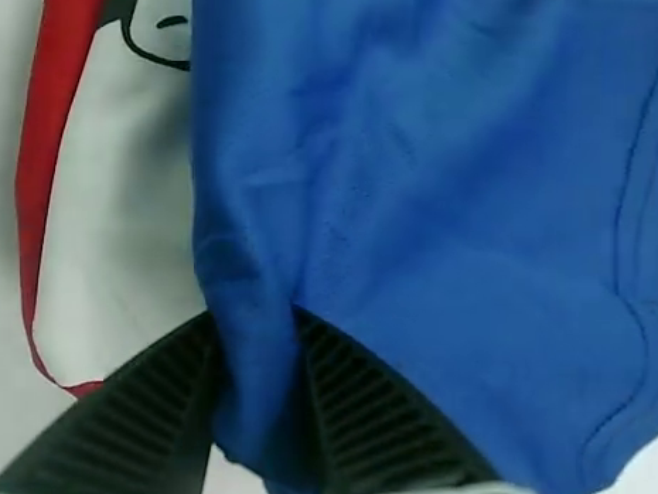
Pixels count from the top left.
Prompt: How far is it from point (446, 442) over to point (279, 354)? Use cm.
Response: 4.0 centimeters

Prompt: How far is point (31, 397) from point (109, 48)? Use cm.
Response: 13.5 centimeters

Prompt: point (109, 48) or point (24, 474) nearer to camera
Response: point (24, 474)

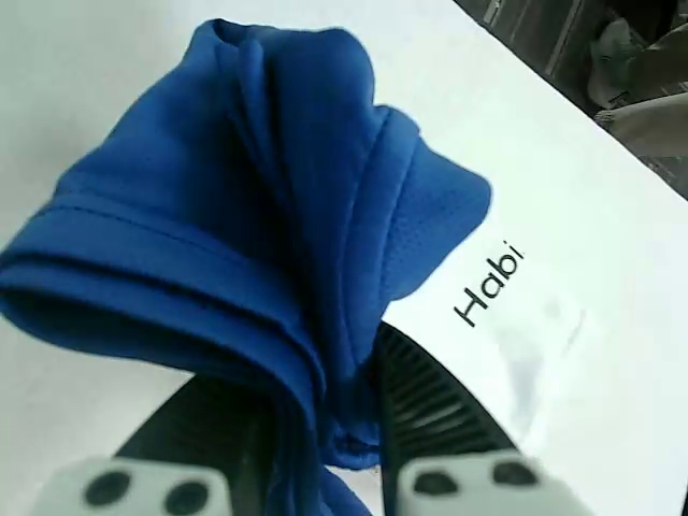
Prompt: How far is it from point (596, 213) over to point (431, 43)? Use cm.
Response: 20.0 centimeters

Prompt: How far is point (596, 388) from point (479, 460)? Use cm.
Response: 37.7 centimeters

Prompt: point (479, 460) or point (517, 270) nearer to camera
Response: point (479, 460)

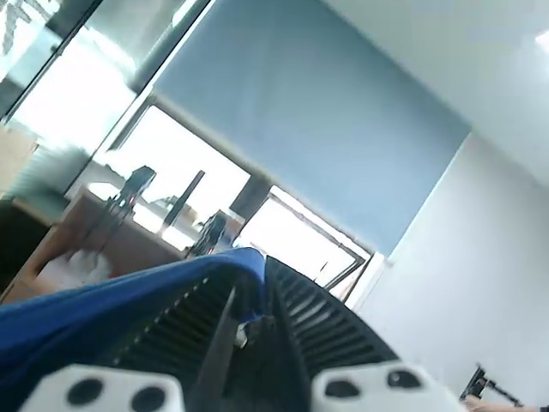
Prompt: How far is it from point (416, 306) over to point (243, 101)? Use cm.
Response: 195.4 centimeters

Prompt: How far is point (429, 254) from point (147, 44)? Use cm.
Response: 244.2 centimeters

